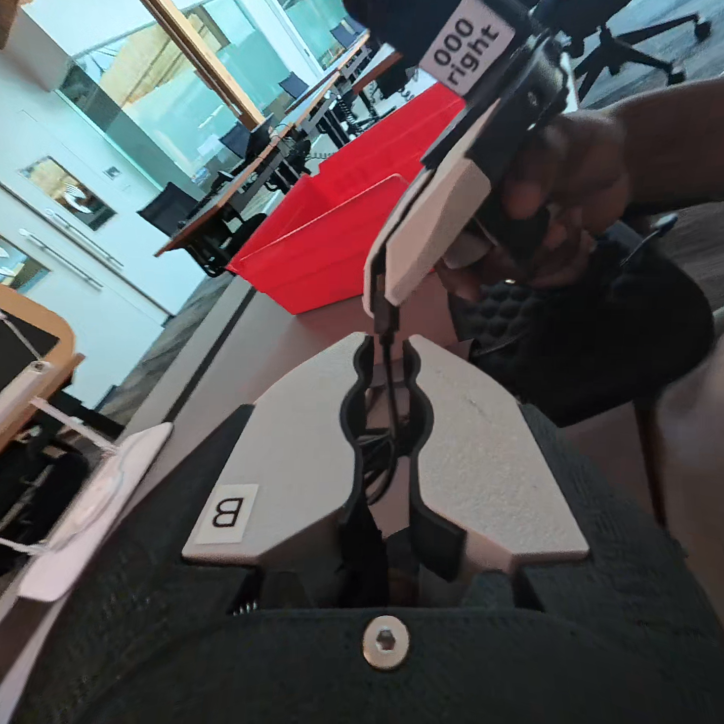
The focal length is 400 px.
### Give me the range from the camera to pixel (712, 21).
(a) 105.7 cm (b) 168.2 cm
b

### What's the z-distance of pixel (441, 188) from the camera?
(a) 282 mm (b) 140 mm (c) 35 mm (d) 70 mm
b

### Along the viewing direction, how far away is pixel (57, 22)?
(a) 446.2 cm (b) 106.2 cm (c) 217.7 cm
a

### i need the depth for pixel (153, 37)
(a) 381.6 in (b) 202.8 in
b

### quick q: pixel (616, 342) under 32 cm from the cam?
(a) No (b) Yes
b

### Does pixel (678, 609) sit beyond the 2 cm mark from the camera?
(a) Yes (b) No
a

